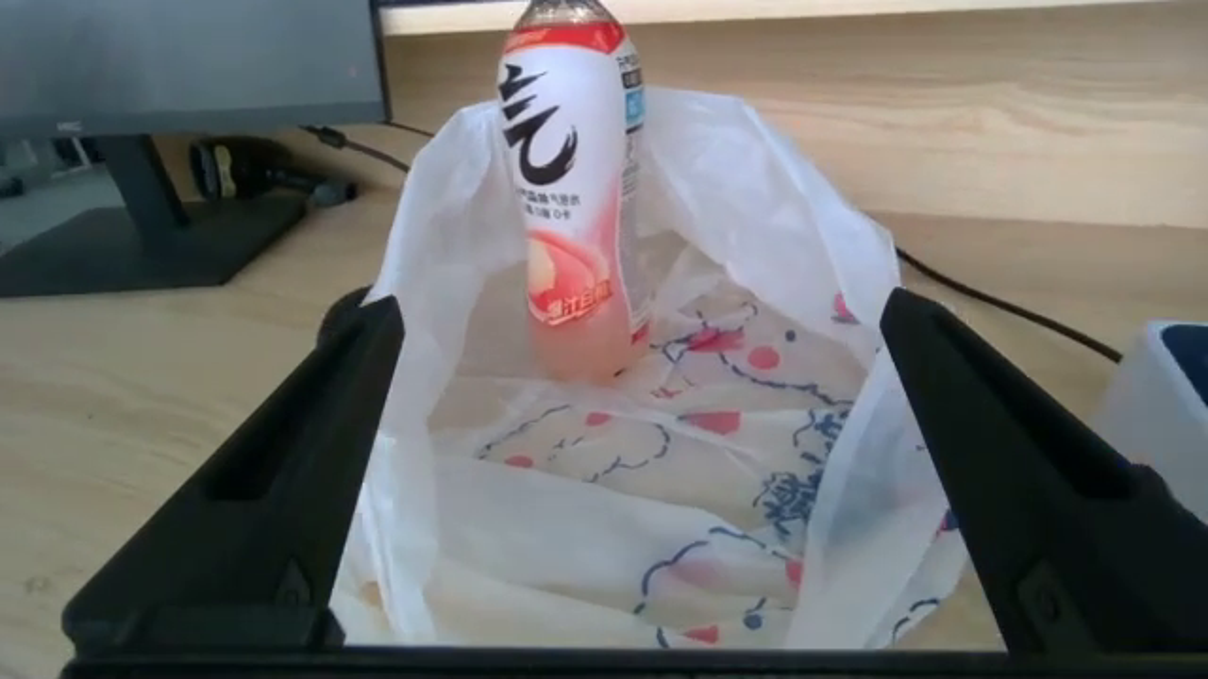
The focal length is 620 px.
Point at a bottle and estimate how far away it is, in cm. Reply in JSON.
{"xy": [572, 102], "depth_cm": 25.6}
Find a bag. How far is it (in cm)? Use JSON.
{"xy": [703, 506], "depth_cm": 25.3}
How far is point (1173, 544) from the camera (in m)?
0.07
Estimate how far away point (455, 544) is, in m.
0.22
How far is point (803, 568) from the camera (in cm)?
21.8
